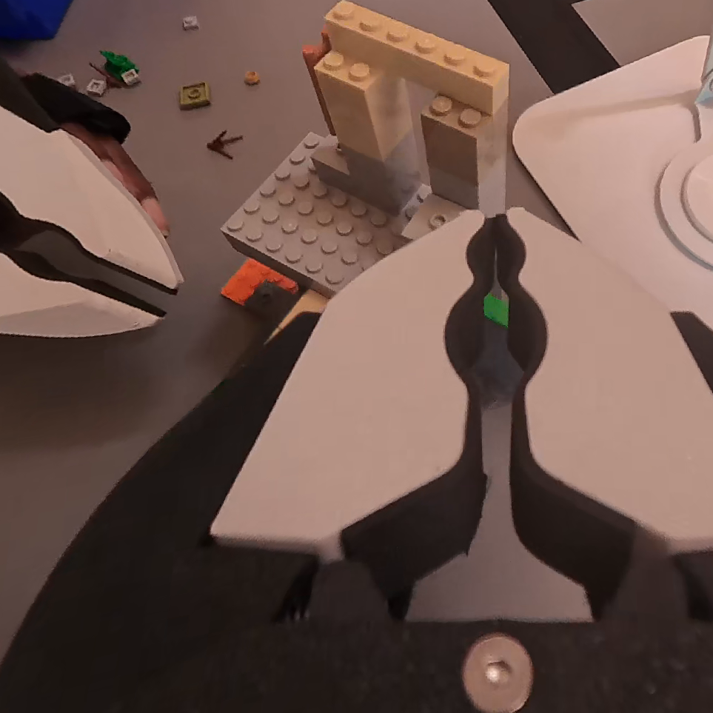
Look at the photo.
nearest pick (the surface at (302, 233), the surface at (372, 100)): surface at (372, 100)
nearest pick (the lego build located at (372, 160), the surface at (138, 307)): lego build located at (372, 160)
nearest pick (the surface at (703, 457), the surface at (223, 19)): surface at (703, 457)
nearest pick (the surface at (520, 312), the surface at (357, 170)): surface at (520, 312)
Euclidean the surface at (703, 457)–the lego build located at (372, 160) (mm): 132
